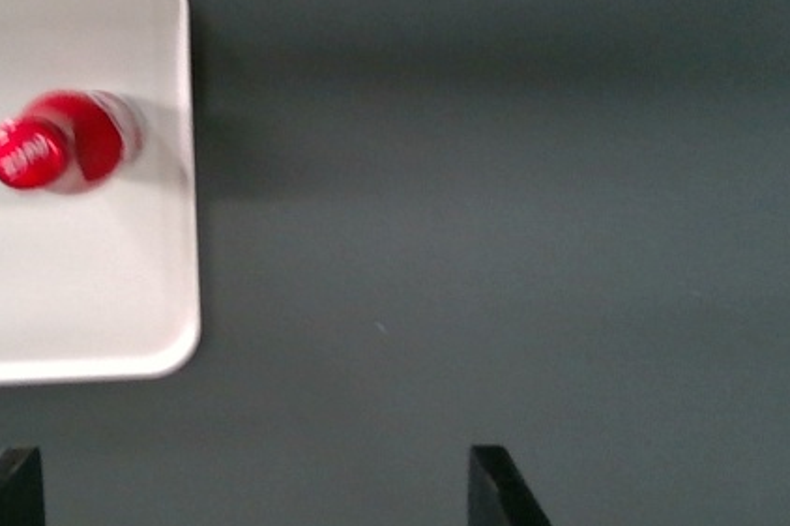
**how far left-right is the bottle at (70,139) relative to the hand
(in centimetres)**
8.5 centimetres to the left.

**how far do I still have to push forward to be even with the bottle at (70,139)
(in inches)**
The bottle at (70,139): 6.3 inches.

